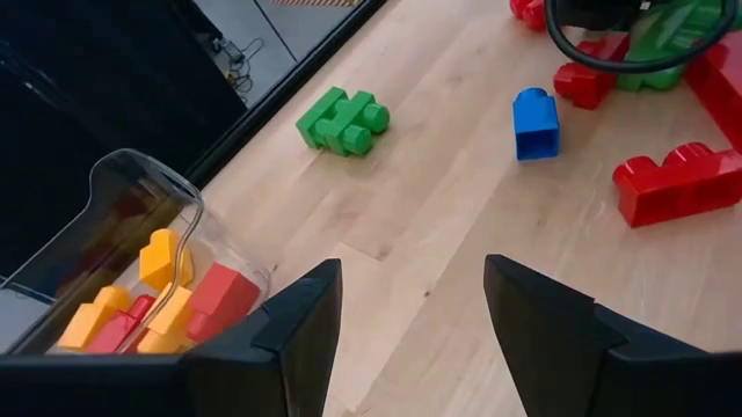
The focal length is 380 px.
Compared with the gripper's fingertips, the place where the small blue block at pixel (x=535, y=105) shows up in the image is higher.
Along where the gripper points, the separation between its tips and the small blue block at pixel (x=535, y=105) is 21.5 cm.
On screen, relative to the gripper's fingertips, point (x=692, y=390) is lower.
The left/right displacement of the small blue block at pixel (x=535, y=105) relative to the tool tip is 11.8 cm right.
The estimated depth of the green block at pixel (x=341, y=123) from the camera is 37.3 cm.
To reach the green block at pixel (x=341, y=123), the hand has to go left.
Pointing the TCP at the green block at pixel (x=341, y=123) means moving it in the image up.
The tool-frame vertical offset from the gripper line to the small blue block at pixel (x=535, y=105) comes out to 3.3 cm up.
